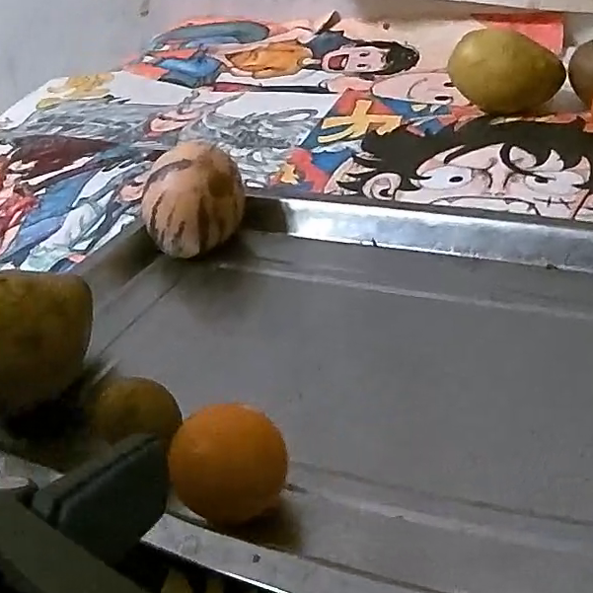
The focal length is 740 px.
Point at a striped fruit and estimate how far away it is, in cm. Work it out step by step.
Pixel: (191, 215)
Edges: (146, 230), (237, 169)
Span in pixels = √((237 − 146)² + (230 − 169)²) = 110 px
Actual span ≈ 5.0 cm
Depth = focal length × actual span ÷ span in pixels = 740 × 5.0 ÷ 110 = 33.6 cm
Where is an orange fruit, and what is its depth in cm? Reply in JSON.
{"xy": [228, 464], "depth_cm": 18.5}
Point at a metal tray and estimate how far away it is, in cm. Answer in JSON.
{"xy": [497, 333], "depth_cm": 27.4}
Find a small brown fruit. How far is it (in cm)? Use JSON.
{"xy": [134, 409], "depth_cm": 21.4}
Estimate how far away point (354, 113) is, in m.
0.467
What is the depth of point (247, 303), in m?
0.301
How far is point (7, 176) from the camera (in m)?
0.406
